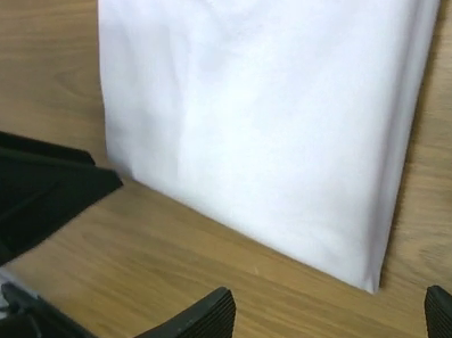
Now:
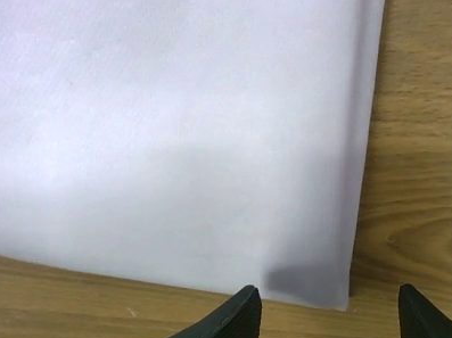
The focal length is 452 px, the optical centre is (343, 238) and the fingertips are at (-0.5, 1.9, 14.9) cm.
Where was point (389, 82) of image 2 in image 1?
[430, 139]
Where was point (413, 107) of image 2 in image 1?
[443, 158]
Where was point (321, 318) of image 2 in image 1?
[367, 303]
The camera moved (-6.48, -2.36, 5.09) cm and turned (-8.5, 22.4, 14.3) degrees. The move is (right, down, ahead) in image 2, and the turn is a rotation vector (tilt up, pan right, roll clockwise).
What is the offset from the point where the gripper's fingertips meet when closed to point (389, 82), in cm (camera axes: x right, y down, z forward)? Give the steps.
Match in image 1: (430, 139)
Lens distortion: small
Corrected for the turn = (430, 139) rotated by (8.5, -22.4, -14.3) degrees = (214, 67)
Disparity in x = 214 - 389 = -175 px
Pixels from centre = 214 - 343 = -129 px
Depth = (focal length * move right - pixels from centre * move ahead) / disparity = (452 * (-6.48) - (-129) * 5.09) / (-175) = (-2928.96 - (-656.61)) / (-175) = -2272.35 / (-175) = 13.0 cm
Right of the camera = (x - centre x) * depth / focal length = (389 - 343) * 13.0 / 452 = 1.3 cm
Down from the camera = (y - centre y) * depth / focal length = (82 - 238) * 13.0 / 452 = -4.5 cm
Offset = (right, down, depth) - fingertips = (1.3, -4.5, 13.0) - (-0.5, 1.9, 14.9) = (1.8, -6.4, -1.9) cm
Between the fingers? no
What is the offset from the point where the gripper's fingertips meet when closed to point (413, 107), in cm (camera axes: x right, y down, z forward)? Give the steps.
Match in image 1: (443, 158)
Lens distortion: small
Corrected for the turn = (443, 158) rotated by (8.5, -22.4, -14.3) degrees = (233, 86)
Disparity in x = 233 - 413 = -180 px
Pixels from centre = 233 - 343 = -110 px
Depth = (focal length * move right - pixels from centre * move ahead) / disparity = (452 * (-6.48) - (-110) * 5.09) / (-180) = (-2928.96 - (-559.9)) / (-180) = -2369.06 / (-180) = 13.2 cm
Right of the camera = (x - centre x) * depth / focal length = (413 - 343) * 13.2 / 452 = 2.0 cm
Down from the camera = (y - centre y) * depth / focal length = (107 - 238) * 13.2 / 452 = -3.8 cm
Offset = (right, down, depth) - fingertips = (2.0, -3.8, 13.2) - (-0.5, 1.9, 14.9) = (2.5, -5.7, -1.7) cm
Between the fingers? no
